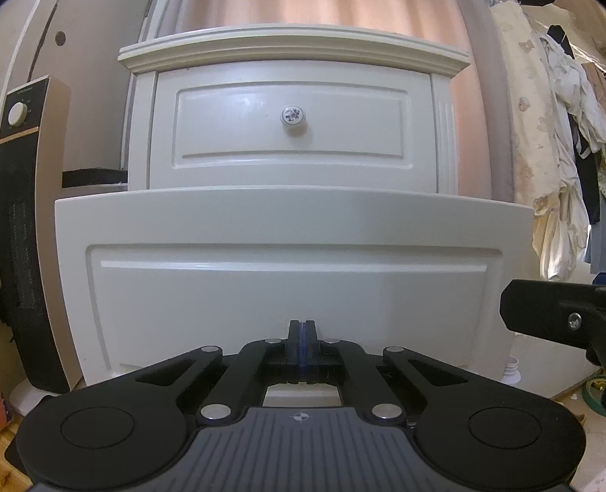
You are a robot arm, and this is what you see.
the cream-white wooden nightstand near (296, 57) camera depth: 34.0 cm
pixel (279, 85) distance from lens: 34.8 cm
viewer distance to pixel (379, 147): 36.4 cm
